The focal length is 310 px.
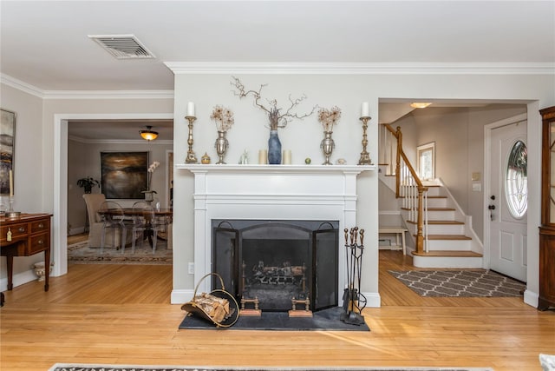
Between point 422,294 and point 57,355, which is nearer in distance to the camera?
point 57,355

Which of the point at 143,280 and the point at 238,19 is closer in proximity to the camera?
the point at 238,19

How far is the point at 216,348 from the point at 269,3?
2496 mm

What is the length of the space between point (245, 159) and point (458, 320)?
2.48 metres

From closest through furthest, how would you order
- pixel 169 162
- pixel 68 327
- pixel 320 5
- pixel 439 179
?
pixel 320 5 → pixel 68 327 → pixel 439 179 → pixel 169 162

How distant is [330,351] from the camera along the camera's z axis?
2254 mm

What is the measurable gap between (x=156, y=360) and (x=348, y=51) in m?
2.94

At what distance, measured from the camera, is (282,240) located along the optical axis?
9.62 ft

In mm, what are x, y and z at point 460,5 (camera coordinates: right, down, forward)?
(1253, -1226, 2086)

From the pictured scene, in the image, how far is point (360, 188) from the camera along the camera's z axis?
3143 millimetres

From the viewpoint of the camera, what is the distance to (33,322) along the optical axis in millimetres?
2689

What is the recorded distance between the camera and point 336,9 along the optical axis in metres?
2.14

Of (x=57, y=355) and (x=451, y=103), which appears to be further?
(x=451, y=103)

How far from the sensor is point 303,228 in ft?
9.55

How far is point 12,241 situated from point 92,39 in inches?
85.8

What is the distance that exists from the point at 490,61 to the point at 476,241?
2861 millimetres

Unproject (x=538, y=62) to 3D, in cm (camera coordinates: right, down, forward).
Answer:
(259, -121, 303)

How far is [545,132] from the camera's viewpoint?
3021 millimetres

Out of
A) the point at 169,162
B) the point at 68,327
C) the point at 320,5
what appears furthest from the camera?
the point at 169,162

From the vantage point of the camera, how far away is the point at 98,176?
7895 millimetres

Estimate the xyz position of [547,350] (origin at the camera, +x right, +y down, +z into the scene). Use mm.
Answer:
(2023, 1234, 2287)

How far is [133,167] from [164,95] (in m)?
4.54

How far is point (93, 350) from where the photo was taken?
226 centimetres
